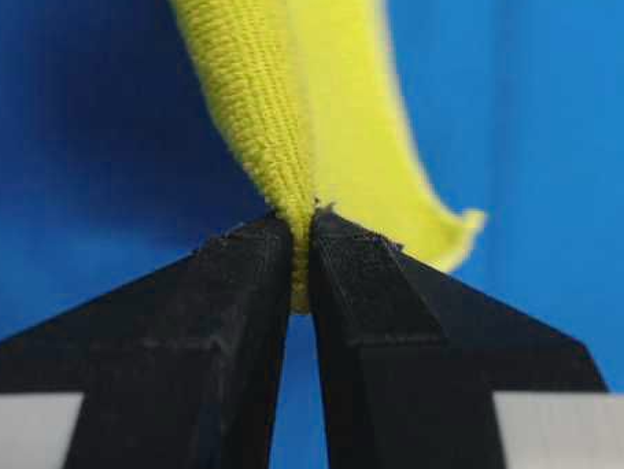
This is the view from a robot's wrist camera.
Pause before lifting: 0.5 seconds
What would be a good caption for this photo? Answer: A close-up of a gripper and a piece of yellow fabric against a blue background.
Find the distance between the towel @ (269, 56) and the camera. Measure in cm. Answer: Approximately 15.9 cm
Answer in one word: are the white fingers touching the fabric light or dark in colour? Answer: Dark
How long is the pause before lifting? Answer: The pause before lifting is 0.5 seconds.
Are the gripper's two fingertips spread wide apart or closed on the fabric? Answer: Closed on the fabric
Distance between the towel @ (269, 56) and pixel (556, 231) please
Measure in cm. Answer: Approximately 15.3 cm
